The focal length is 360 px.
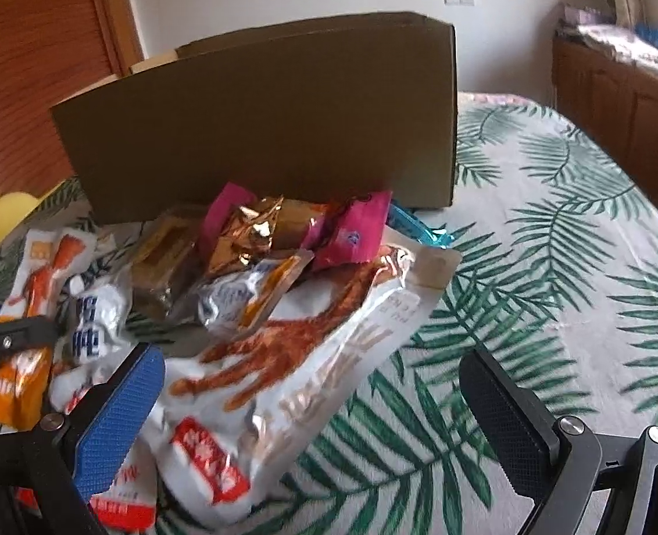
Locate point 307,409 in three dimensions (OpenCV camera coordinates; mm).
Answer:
(-8, 55, 131)

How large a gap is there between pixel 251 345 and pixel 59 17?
4.070 ft

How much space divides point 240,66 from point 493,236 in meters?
0.184

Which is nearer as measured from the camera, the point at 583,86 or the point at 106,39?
the point at 106,39

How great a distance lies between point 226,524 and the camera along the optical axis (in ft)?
0.341

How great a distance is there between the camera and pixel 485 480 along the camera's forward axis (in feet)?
0.350

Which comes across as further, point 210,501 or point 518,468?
point 210,501

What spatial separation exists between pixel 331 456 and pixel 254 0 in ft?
7.111

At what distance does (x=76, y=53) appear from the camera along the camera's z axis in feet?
2.560

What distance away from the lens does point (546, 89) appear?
169.1 centimetres

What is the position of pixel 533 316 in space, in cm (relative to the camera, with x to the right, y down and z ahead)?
(10.4, 2.6, 15.9)

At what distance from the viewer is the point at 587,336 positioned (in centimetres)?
14.2

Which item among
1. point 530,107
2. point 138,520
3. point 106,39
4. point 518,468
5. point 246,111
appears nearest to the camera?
point 518,468

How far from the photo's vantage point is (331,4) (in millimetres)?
1565

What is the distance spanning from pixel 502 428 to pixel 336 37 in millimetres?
189

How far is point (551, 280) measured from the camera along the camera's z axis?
0.174 meters

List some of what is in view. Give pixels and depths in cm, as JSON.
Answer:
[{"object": "large silver chicken-feet packet", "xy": [321, 323], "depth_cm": 15.4}, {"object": "cardboard box", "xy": [263, 120], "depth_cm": 20.1}]

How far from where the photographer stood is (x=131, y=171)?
0.778 ft
